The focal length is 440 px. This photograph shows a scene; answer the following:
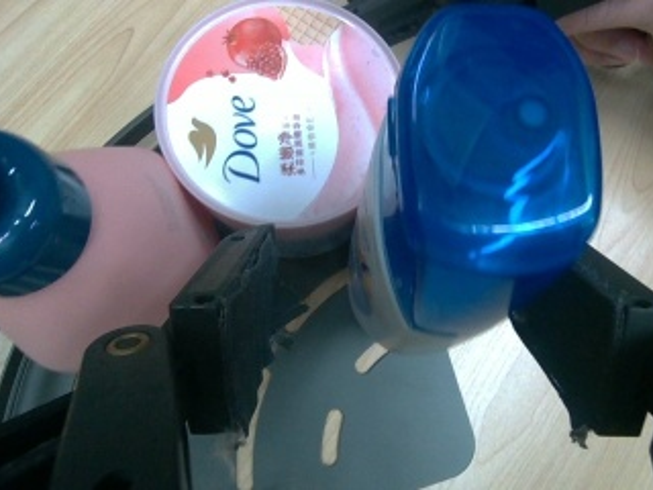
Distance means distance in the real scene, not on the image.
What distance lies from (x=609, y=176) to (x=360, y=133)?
166 mm

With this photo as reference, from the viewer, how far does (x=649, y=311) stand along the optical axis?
69 millimetres

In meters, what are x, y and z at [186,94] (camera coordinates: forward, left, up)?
(0.168, 0.052, 0.056)

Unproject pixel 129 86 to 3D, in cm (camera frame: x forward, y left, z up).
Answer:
(24.6, 10.6, 8.6)

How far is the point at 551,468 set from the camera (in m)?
0.211

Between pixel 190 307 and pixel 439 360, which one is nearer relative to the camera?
pixel 190 307

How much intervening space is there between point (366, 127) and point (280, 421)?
14.1 cm

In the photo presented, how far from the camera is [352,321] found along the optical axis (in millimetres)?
221

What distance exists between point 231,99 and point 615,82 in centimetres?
22.9

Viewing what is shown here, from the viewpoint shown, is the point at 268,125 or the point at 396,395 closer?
the point at 268,125

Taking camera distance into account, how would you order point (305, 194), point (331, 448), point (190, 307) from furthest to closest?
point (331, 448) → point (305, 194) → point (190, 307)

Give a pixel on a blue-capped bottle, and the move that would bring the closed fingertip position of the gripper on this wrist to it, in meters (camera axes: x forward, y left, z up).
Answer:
(482, 194), offset (-0.034, -0.009, 0.015)

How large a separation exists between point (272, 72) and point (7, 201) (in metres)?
0.103

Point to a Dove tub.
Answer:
(268,123)

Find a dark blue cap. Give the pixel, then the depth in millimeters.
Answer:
[39,217], 101 millimeters

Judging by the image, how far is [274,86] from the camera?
168 millimetres

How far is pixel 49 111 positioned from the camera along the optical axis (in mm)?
243

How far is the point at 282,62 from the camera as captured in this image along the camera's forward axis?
0.170 meters

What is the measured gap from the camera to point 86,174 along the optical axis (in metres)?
0.128

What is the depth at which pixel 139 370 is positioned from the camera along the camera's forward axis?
0.064 metres
